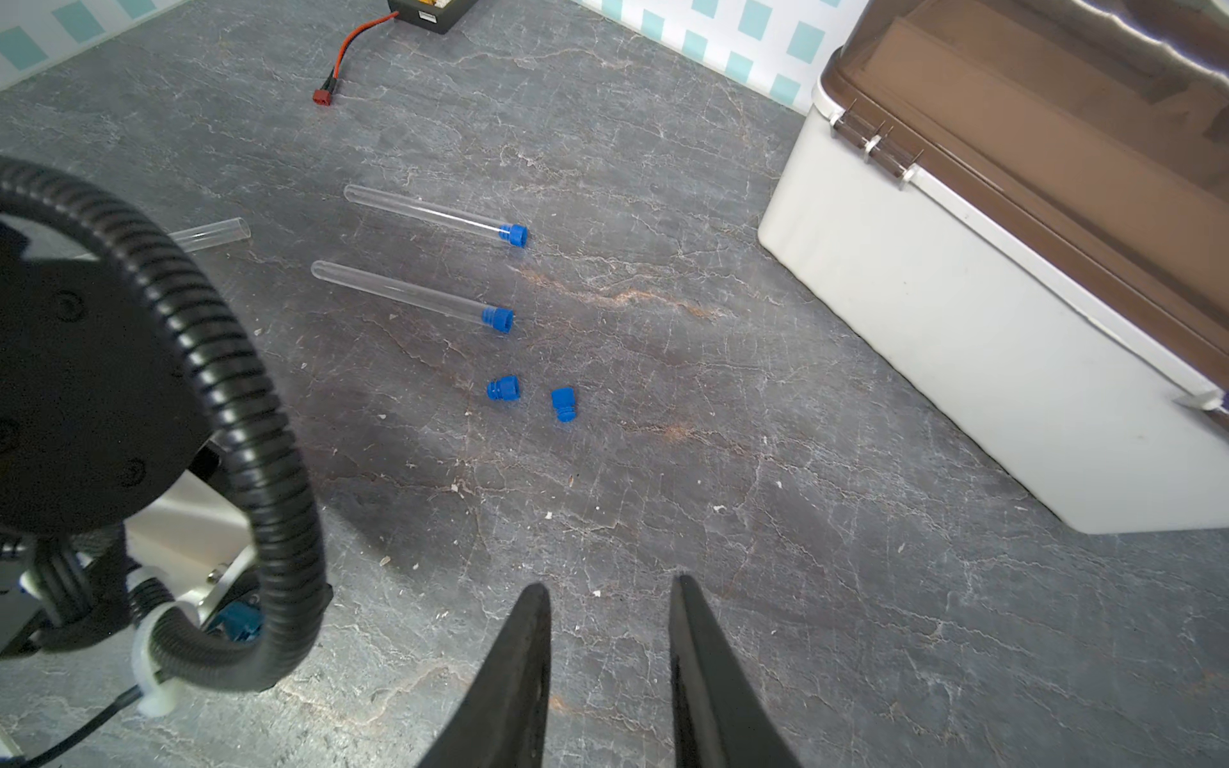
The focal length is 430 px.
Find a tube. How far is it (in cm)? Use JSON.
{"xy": [411, 294], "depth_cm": 34.2}
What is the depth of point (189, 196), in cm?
36.6
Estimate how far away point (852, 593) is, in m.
0.277
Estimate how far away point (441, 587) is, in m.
0.260
